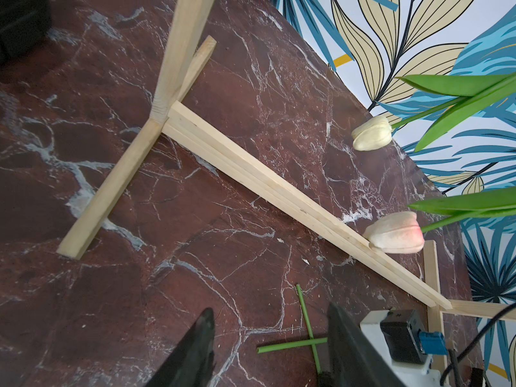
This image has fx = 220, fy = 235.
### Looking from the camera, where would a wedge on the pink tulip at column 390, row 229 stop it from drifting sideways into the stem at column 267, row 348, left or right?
Left

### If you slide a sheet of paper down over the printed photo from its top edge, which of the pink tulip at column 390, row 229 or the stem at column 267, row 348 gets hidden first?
The pink tulip

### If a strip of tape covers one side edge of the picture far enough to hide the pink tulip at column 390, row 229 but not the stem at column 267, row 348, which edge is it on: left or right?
Right

